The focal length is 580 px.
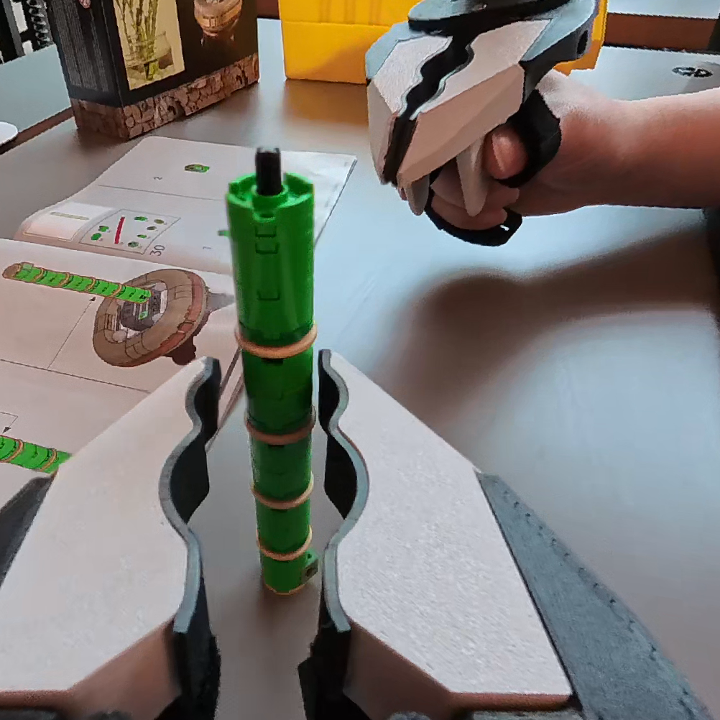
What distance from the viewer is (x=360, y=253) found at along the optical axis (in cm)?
35.6

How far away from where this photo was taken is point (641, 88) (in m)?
0.629

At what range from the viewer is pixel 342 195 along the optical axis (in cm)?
41.6

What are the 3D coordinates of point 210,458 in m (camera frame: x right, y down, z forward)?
(-0.061, 0.040, 0.223)

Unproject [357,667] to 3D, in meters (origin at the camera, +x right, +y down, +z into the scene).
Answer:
(-0.001, 0.038, 0.068)

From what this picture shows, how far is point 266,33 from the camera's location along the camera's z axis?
29.99 inches

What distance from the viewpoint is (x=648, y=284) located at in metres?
0.353

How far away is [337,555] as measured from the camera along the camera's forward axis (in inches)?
3.08

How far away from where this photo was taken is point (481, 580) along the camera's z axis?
3.03 inches

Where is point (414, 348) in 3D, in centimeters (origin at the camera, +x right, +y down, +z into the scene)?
(2.4, -0.4, 29.1)

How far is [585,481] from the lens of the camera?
0.773ft

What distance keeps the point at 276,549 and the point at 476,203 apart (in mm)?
174

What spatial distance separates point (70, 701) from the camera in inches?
2.19
